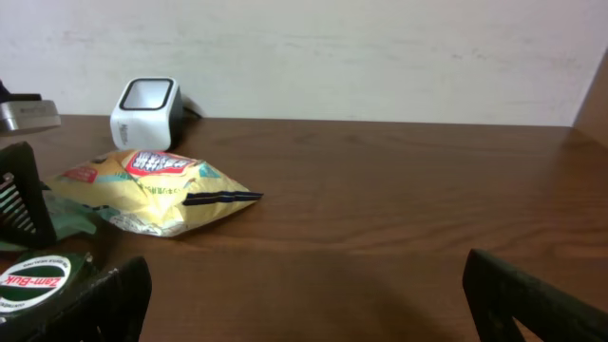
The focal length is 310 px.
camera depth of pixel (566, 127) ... 607 mm
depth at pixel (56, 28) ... 532 mm
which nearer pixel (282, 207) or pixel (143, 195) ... Pixel (143, 195)
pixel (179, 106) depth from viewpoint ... 538 mm
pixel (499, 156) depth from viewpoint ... 504 mm
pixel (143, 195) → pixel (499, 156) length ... 527 mm
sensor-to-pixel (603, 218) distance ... 374 mm
